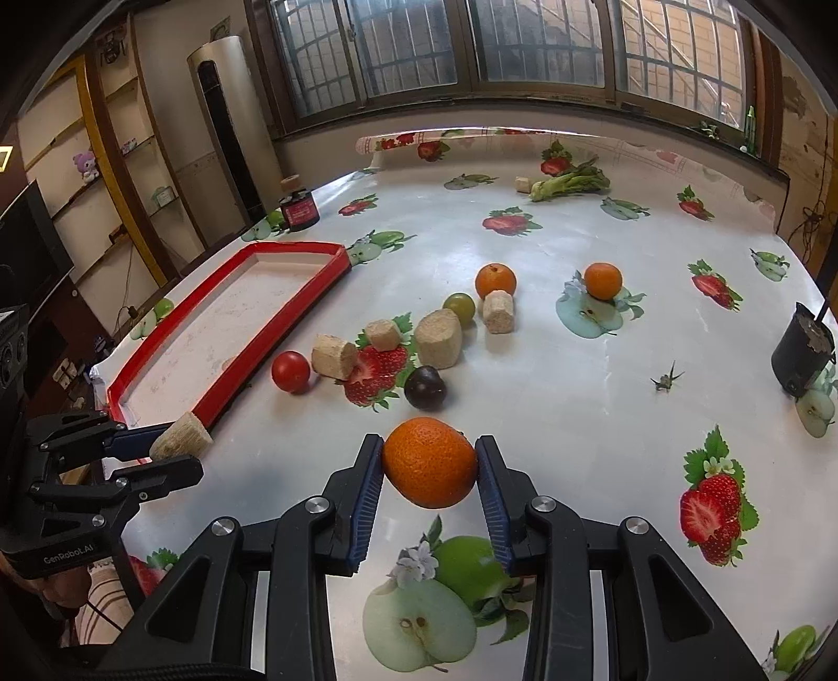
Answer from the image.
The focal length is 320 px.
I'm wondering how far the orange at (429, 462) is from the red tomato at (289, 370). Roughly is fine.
0.16 metres
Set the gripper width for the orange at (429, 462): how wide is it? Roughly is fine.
0.04 metres
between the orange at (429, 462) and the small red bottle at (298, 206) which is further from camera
the small red bottle
